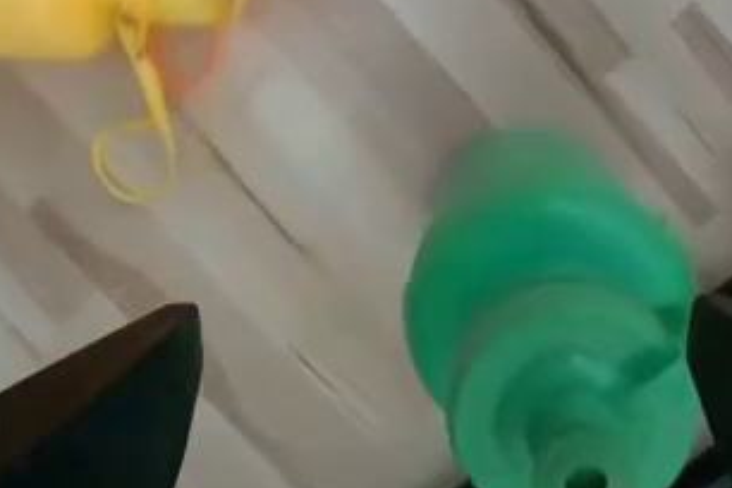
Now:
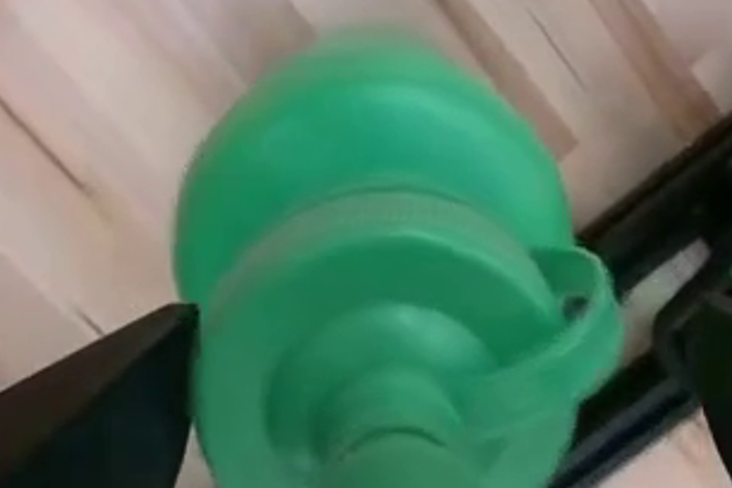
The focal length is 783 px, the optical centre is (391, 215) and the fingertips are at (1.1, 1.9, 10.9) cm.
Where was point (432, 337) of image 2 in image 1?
[595, 371]
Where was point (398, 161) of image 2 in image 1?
[561, 253]
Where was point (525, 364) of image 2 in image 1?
[657, 380]
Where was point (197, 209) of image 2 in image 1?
[426, 289]
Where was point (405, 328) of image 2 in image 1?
[577, 367]
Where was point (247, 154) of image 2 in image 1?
[460, 249]
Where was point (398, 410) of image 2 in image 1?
[578, 417]
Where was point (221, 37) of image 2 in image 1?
[413, 126]
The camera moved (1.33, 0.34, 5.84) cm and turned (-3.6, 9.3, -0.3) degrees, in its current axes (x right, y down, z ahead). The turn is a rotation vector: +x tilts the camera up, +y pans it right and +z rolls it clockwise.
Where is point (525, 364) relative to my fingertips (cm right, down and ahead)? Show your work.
Same point in image 1: (657, 380)
Lens distortion: small
Without the rotation = (657, 380) rotated by (3.6, -9.3, 0.3) degrees = (519, 325)
Shift in y = 325 − 364 = -39 px
Pixels from centre = 325 − 215 = 110 px
Depth = (focal length × move down − pixels from centre × move ahead) ÷ shift = (783 × 0.34 − 110 × 5.84) ÷ (-39) = (266.22 − 642.4) ÷ (-39) = -376.18 ÷ (-39) = 9.6 cm
Right of the camera = (x − centre x) × depth ÷ focal length = (525 − 391) × 9.6 ÷ 783 = 1.6 cm
Down from the camera = (y − centre y) × depth ÷ focal length = (364 − 215) × 9.6 ÷ 783 = 1.8 cm
Offset = (right, down, depth) − fingertips = (1.6, 1.8, 9.6) − (1.1, 1.9, 10.9) = (0.5, -0.1, -1.3) cm
Between the fingers? yes
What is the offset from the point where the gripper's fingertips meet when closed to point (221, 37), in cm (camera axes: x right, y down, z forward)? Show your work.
Same point in image 1: (413, 126)
Lens distortion: small
Without the rotation = (413, 126) rotated by (3.6, -9.3, 0.3) degrees = (285, 74)
Shift in x = 285 − 221 = 64 px
Pixels from centre = 285 − 391 = -106 px
Depth = (focal length × move right − pixels from centre × move ahead) ÷ shift = (783 × 1.33 − (-106) × 5.84) ÷ 64 = (1041.39 − (-619.04)) ÷ 64 = 1660.43 ÷ 64 = 25.9 cm
Right of the camera = (x − centre x) × depth ÷ focal length = (221 − 391) × 25.9 ÷ 783 = -5.6 cm
Down from the camera = (y − centre y) × depth ÷ focal length = (37 − 215) × 25.9 ÷ 783 = -5.9 cm
Offset = (right, down, depth) − fingertips = (-5.6, -5.9, 25.9) − (1.1, 1.9, 10.9) = (-6.7, -7.8, 15.0) cm
Between the fingers? no
